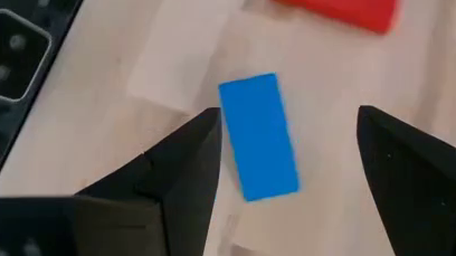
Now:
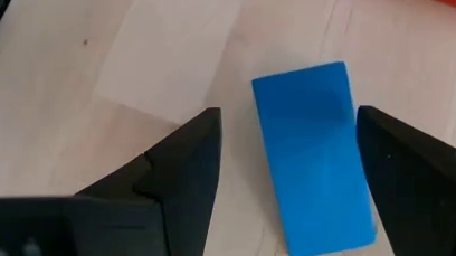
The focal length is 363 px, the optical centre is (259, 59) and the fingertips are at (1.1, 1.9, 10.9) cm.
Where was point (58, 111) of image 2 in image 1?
[102, 106]
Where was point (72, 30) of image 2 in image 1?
[110, 51]
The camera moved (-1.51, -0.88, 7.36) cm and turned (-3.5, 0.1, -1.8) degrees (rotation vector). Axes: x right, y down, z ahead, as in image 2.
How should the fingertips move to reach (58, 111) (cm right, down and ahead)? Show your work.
In image 1: (102, 106)
Lens distortion: small
With the camera's turn undone = (102, 106) rotated by (3.5, -0.1, 1.8) degrees = (101, 79)
Shift in x = 101 - 58 = 43 px
Pixels from centre = 101 - 259 = -158 px
Depth = (focal length · move right - pixels from centre · move ahead) / shift = (363 · (-1.51) - (-158) · 7.36) / 43 = (-548.13 - (-1162.88)) / 43 = 614.75 / 43 = 14.3 cm
Right of the camera = (x - centre x) · depth / focal length = (58 - 259) · 14.3 / 363 = -7.9 cm
Down from the camera = (y - centre y) · depth / focal length = (111 - 59) · 14.3 / 363 = 2.0 cm
Offset = (right, down, depth) - fingertips = (-7.9, 2.0, 14.3) - (1.1, 1.9, 10.9) = (-9.0, 0.1, 3.4) cm
Between the fingers? no
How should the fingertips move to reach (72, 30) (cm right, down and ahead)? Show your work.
In image 1: (110, 51)
Lens distortion: small
With the camera's turn undone = (110, 51) rotated by (3.5, -0.1, 1.8) degrees = (109, 24)
Shift in x = 109 - 72 = 37 px
Pixels from centre = 109 - 259 = -150 px
Depth = (focal length · move right - pixels from centre · move ahead) / shift = (363 · (-1.51) - (-150) · 7.36) / 37 = (-548.13 - (-1104)) / 37 = 555.87 / 37 = 15.0 cm
Right of the camera = (x - centre x) · depth / focal length = (72 - 259) · 15.0 / 363 = -7.7 cm
Down from the camera = (y - centre y) · depth / focal length = (30 - 59) · 15.0 / 363 = -1.2 cm
Offset = (right, down, depth) - fingertips = (-7.7, -1.2, 15.0) - (1.1, 1.9, 10.9) = (-8.8, -3.1, 4.1) cm
Between the fingers? no
